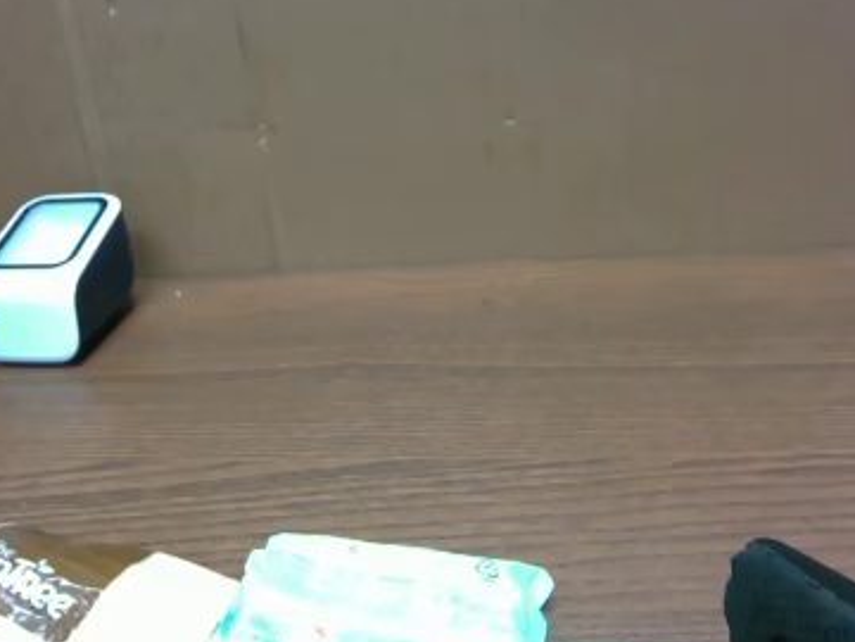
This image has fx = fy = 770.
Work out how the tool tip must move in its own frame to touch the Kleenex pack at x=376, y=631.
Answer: 0.005 meters to the right / 0.158 meters down / 0.133 meters forward
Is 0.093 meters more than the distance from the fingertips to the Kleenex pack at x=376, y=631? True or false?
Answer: false
